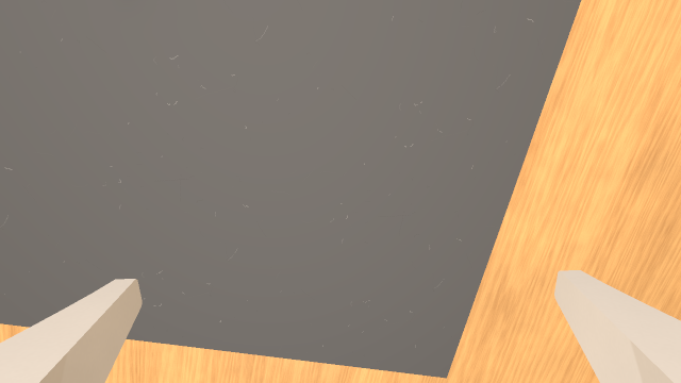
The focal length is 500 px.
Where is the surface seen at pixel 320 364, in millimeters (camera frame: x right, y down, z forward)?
(-16, 141, 409)

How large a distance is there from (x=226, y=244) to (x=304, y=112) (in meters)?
0.113

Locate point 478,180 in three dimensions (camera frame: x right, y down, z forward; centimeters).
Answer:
(9.6, -0.8, 35.2)

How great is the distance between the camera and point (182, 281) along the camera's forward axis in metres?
0.372

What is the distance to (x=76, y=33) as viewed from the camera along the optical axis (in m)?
0.301

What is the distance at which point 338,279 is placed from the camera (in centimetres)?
37.8

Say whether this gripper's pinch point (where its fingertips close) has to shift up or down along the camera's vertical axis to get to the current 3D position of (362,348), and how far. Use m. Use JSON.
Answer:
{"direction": "down", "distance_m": 0.102}

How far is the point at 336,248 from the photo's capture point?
367 millimetres

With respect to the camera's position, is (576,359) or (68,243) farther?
(576,359)

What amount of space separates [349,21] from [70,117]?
18.7 centimetres

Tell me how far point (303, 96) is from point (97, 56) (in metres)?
0.128

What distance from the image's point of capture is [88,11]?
0.974ft

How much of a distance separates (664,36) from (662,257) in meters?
0.168

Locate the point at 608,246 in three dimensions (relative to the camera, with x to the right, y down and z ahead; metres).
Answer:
(0.202, 0.041, 0.379)

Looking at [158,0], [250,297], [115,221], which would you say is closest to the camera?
[158,0]

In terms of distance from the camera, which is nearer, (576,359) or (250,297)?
(250,297)

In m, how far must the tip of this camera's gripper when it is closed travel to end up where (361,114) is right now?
0.216

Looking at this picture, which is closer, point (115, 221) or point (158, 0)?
point (158, 0)

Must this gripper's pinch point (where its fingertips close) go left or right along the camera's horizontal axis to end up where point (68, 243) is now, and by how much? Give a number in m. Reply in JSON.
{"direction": "left", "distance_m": 0.194}

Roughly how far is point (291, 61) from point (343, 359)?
9.40 inches

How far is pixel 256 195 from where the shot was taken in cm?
34.8

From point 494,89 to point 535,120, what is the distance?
0.037 meters

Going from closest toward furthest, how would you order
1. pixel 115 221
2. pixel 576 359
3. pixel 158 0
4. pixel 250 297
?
pixel 158 0 → pixel 115 221 → pixel 250 297 → pixel 576 359

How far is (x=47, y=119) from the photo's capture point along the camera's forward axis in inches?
12.62

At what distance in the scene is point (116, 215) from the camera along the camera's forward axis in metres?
0.349

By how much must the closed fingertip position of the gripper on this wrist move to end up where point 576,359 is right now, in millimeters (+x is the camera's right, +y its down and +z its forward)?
(195, 116, 293)

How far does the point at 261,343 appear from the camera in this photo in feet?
1.303
